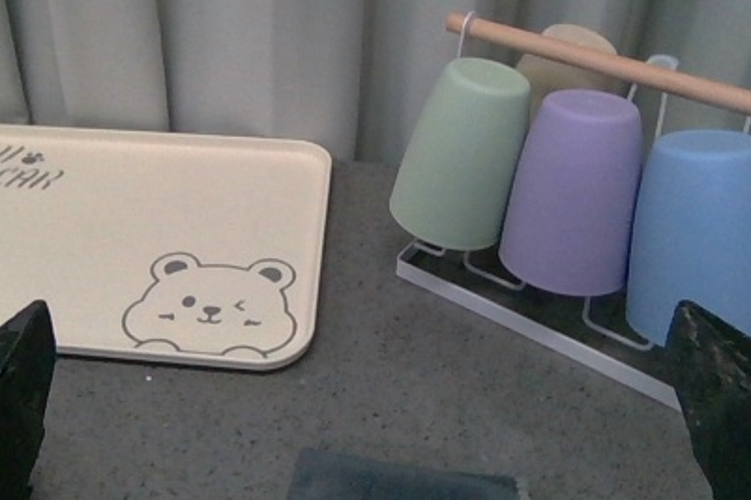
How far ahead, along the approach direction, is the cup rack located at (590, 332) from the gripper fingers? I need it in inches. Digits only.

11.1

What's the left-right separation from the fingertips to the cup rack located at (590, 332)? I need it in inches. Digits only. Count left as positive.

-7.4

What vertical offset, in the gripper frame, lies between the cup rack located at (590, 332) and the gripper's approach axis? I need it in inches. Digits only. Positive means down.

10.6

